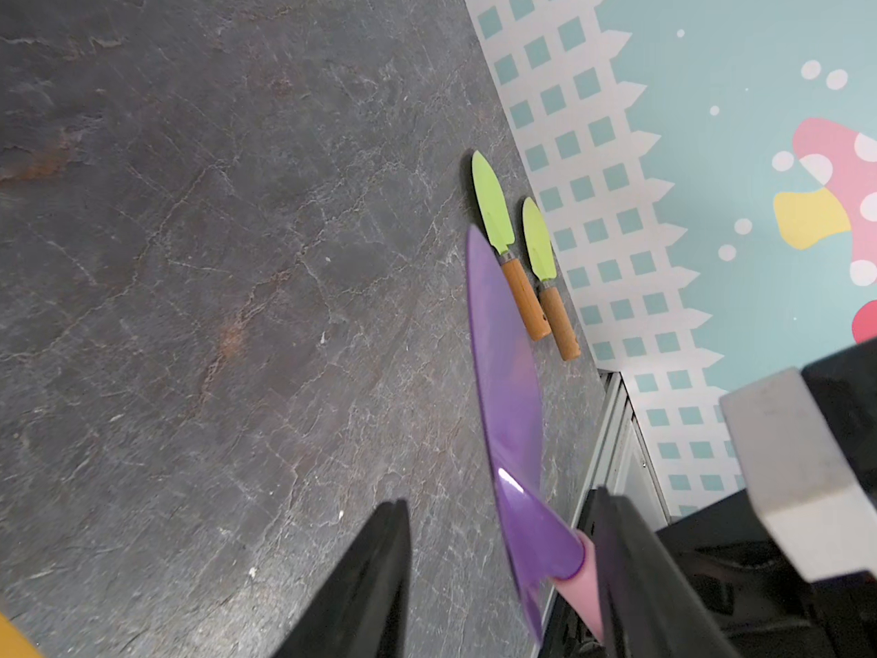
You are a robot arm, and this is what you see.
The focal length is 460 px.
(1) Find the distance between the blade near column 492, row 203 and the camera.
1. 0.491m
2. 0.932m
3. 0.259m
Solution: 1
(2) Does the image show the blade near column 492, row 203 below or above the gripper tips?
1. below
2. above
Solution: 2
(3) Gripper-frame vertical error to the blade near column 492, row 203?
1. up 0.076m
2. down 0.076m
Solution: 2
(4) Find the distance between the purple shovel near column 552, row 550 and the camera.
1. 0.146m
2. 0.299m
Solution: 1
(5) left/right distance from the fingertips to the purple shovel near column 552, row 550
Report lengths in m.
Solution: Right 0.018m.
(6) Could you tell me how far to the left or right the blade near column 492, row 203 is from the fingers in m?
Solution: Left 0.004m.
